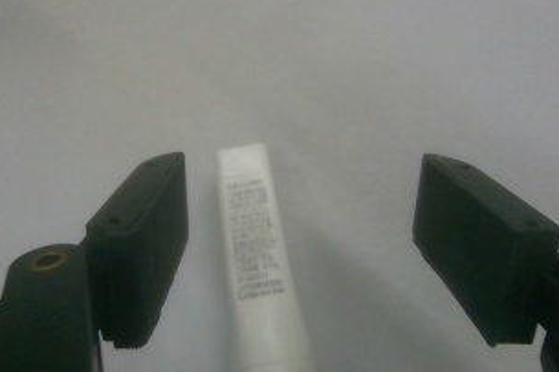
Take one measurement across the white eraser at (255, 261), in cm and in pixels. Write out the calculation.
True size ≈ 1.8 cm
Endpoints: (227, 266), (287, 256)
Apparent size = sqrt((287 - 227)^2 + (266 - 256)^2) = 61 px
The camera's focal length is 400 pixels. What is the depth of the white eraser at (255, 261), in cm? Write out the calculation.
Distance = focal length * true size / apparent size = 400 * 1.8 / 61 = 11.8 cm
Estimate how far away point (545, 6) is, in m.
0.195
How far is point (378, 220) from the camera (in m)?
0.147
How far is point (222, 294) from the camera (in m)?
0.138
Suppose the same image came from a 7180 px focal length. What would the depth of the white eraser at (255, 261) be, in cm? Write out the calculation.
Distance = focal length * true size / apparent size = 7180 * 1.8 / 61 = 211.9 cm
